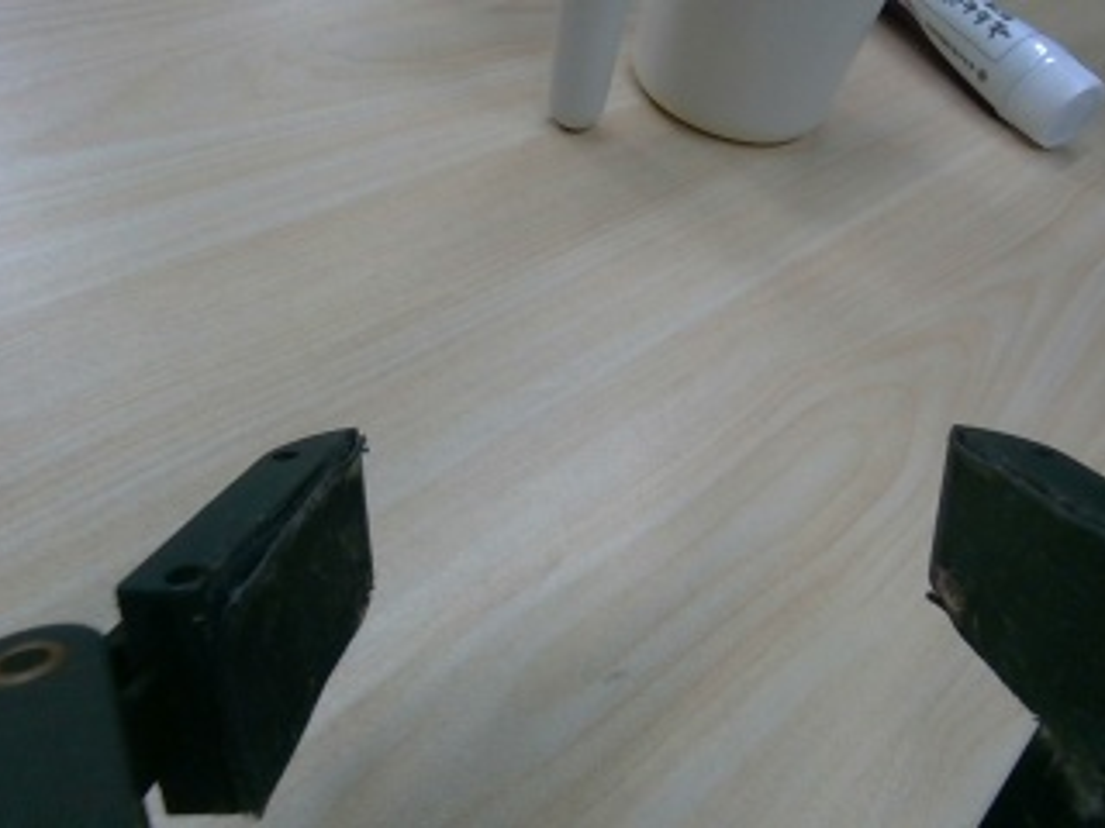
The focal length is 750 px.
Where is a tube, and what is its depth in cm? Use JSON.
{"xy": [1010, 60], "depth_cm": 27.9}
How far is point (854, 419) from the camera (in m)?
0.18
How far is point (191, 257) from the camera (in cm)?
16.9
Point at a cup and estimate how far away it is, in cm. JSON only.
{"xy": [751, 60], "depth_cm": 21.9}
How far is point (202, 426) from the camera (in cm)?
14.4
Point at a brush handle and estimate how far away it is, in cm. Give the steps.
Pixel: (585, 60)
Endpoints: (553, 59), (611, 67)
Size in the image = sqrt((611 - 553)**2 + (67 - 59)**2) = 59 px
True size ~ 1.6 cm
Distance = focal length * true size / size in the image = 750 * 1.6 / 59 = 20.3 cm
